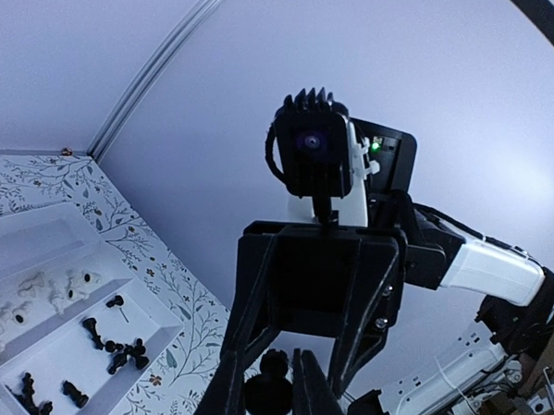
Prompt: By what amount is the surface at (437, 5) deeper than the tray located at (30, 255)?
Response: Around 17.7 cm.

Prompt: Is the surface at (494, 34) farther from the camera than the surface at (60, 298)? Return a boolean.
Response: True

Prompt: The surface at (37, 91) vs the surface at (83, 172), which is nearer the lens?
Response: The surface at (37, 91).

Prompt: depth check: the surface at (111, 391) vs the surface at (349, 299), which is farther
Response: The surface at (111, 391).

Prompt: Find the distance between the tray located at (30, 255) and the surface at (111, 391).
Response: Around 20.3 cm.

